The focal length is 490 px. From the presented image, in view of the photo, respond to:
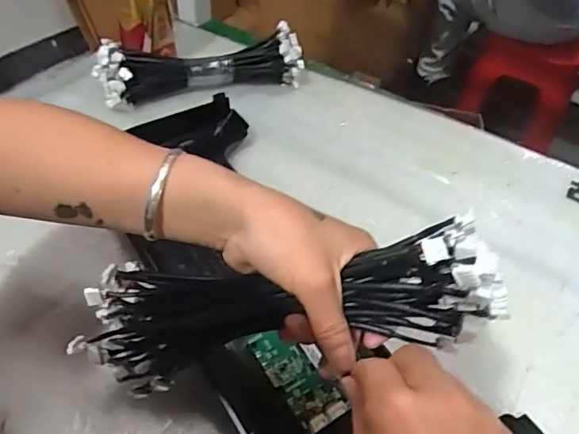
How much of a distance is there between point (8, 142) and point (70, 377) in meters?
0.205

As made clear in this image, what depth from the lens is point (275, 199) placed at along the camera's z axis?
0.279m

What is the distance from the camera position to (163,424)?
0.373m

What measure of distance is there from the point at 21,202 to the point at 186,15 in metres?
0.675

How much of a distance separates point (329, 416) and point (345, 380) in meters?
0.115

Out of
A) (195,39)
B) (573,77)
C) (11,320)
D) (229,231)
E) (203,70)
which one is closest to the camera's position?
(229,231)

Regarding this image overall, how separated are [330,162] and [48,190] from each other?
0.358 metres

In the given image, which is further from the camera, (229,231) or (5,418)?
(5,418)

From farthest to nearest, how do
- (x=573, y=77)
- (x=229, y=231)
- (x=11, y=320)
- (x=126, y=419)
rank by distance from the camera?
(x=573, y=77) → (x=11, y=320) → (x=126, y=419) → (x=229, y=231)

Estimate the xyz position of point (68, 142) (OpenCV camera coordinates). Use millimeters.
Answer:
(-129, -44, 289)

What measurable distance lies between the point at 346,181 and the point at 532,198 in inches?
8.47

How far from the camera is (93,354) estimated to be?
0.345m

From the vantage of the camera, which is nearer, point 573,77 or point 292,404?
point 292,404

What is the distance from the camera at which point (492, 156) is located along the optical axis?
2.007 ft

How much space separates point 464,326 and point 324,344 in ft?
0.247

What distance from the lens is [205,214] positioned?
0.281 m

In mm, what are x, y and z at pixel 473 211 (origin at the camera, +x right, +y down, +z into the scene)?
(208, -6, 558)

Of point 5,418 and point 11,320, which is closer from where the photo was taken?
point 5,418

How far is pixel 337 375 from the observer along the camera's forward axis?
0.910 ft

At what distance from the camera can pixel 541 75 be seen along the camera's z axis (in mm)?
1552

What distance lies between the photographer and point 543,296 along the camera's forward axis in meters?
0.474

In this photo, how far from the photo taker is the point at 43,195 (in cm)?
29.1

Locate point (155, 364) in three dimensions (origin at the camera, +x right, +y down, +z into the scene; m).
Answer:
(-0.100, 0.111, 0.369)
